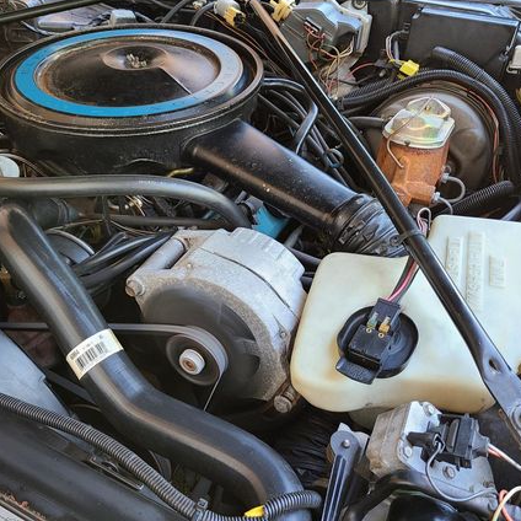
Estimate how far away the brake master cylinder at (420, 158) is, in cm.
85.5
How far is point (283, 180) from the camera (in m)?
0.73
